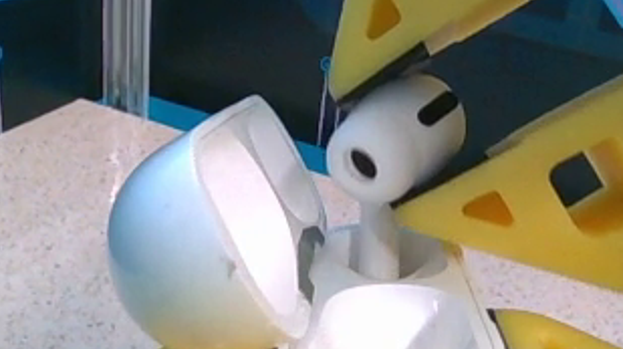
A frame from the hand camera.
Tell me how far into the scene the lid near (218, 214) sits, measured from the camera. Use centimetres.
around 6.9 centimetres
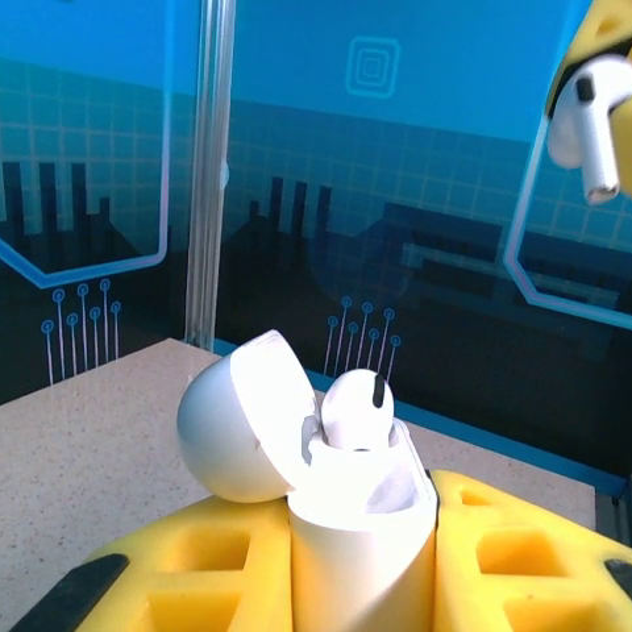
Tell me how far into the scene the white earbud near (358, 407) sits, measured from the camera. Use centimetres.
around 9.8 centimetres
